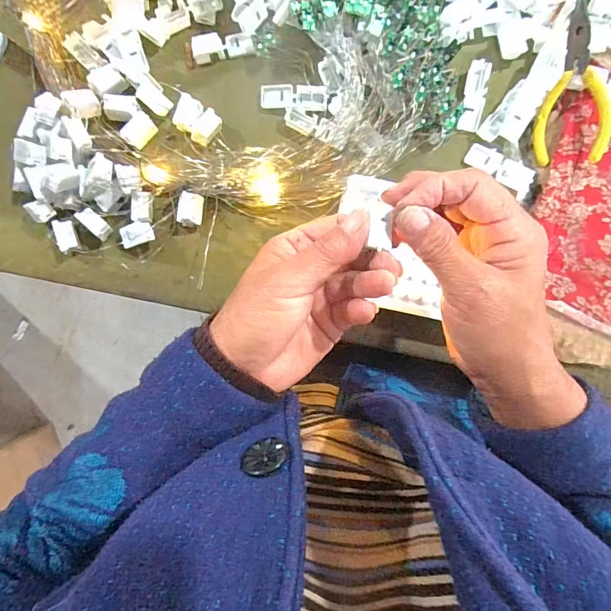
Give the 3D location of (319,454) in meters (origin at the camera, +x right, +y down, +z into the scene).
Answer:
(0.009, 0.095, 0.252)

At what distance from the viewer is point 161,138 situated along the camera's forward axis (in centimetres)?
33.6

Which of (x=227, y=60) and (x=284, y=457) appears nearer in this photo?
(x=284, y=457)

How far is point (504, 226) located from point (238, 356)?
0.157 meters

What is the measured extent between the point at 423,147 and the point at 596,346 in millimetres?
218

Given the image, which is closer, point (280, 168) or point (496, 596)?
point (496, 596)

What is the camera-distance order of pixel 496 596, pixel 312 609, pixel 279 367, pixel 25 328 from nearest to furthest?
pixel 496 596, pixel 312 609, pixel 279 367, pixel 25 328

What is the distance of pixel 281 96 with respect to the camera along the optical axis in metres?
0.333

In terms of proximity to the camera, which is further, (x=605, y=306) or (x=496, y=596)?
(x=605, y=306)

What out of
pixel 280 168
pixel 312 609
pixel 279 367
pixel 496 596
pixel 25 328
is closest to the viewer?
pixel 496 596

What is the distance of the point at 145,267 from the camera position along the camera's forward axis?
13.39 inches

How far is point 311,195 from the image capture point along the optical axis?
0.334 m

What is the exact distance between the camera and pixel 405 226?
0.216 m

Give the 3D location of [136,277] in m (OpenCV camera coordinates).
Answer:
(-0.144, -0.024, 0.340)

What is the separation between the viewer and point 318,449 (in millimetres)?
255

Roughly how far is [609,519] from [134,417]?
276 mm

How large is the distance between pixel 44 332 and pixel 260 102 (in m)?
0.984

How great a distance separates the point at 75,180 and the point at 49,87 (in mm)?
85

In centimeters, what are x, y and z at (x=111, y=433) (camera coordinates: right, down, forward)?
(-11.6, 7.7, 23.7)

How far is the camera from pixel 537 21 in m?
0.328

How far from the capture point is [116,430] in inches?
9.27

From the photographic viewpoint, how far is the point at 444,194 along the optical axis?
211 millimetres

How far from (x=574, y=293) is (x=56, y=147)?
422mm
